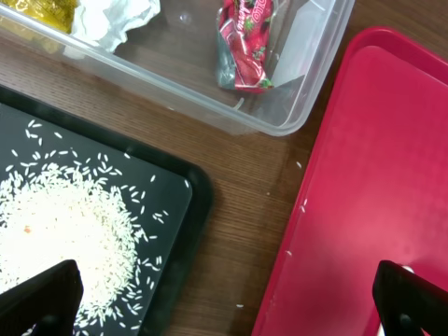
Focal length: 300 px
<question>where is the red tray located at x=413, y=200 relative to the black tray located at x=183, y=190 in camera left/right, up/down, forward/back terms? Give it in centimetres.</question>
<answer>right 24 cm, down 2 cm, forward 6 cm</answer>
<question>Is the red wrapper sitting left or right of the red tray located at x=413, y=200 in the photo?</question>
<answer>left</answer>
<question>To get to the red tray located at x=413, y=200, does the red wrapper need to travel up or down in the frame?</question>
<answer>down</answer>
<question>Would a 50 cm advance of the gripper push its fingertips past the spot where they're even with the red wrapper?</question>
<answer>yes</answer>
